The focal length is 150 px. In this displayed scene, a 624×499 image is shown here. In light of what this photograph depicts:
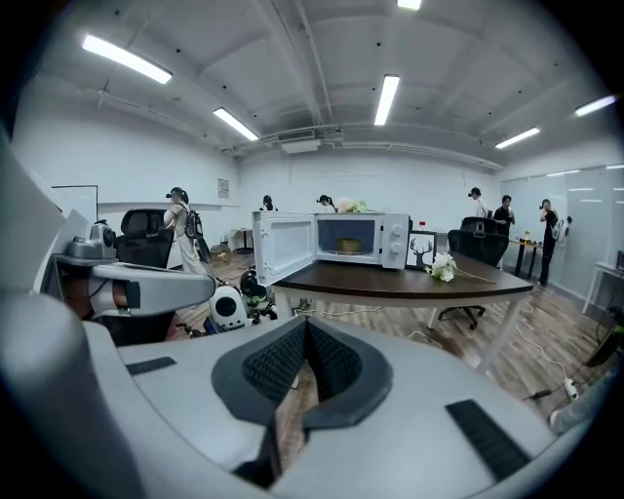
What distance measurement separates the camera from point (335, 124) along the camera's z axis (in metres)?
2.539

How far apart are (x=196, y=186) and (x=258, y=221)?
3696mm

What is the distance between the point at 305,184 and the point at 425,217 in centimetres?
325.6

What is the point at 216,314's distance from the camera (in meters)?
1.073

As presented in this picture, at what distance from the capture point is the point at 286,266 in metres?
0.547

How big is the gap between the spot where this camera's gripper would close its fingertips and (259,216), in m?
0.380

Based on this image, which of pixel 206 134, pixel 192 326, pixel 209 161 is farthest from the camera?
pixel 209 161

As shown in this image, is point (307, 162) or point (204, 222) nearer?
point (204, 222)

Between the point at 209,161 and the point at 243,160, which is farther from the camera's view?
the point at 243,160

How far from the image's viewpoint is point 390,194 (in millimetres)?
3312

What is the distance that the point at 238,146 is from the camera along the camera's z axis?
325.9 cm

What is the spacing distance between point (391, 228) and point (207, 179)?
4.136 meters

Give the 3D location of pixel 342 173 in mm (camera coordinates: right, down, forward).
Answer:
(799, -1863, 3531)

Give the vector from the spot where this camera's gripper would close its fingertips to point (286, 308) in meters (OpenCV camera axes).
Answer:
(-0.098, 0.204, 0.467)

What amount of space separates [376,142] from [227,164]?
3974 millimetres

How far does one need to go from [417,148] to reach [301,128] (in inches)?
107.70

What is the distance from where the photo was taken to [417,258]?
626 mm

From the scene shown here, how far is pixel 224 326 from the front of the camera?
3.608ft

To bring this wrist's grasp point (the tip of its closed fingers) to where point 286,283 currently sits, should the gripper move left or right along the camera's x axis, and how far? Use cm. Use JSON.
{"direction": "left", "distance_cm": 8.7}

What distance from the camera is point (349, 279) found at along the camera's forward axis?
0.547m

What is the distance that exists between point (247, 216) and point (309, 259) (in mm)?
4275

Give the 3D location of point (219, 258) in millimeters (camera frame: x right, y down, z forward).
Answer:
(-2460, 339, 3570)

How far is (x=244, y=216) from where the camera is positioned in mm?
4370

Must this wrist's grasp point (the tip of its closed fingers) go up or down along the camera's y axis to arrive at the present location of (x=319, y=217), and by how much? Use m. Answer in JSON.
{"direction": "up", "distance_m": 0.194}

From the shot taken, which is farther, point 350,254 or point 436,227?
point 436,227

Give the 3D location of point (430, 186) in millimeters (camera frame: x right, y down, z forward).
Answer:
(3024, -1518, 3002)

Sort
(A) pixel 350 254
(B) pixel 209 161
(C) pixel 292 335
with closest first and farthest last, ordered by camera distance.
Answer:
(C) pixel 292 335 < (A) pixel 350 254 < (B) pixel 209 161
